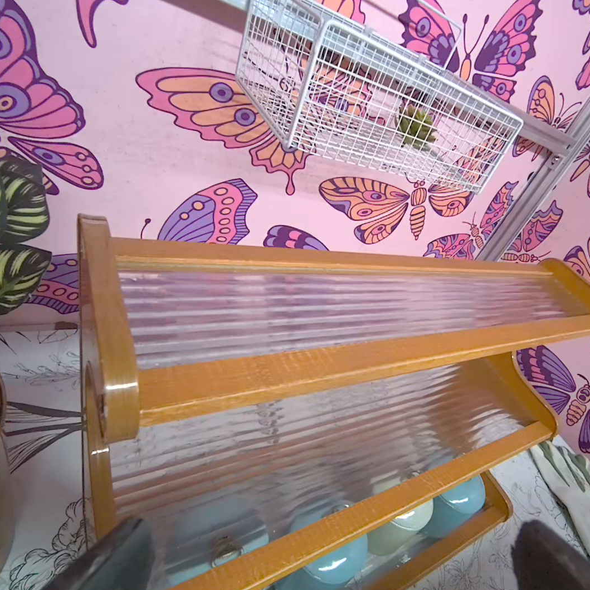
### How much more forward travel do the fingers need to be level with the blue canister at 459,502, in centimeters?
22.6 centimeters

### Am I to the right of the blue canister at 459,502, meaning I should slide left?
no

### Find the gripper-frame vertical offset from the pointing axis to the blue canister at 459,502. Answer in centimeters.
26.2 centimeters down

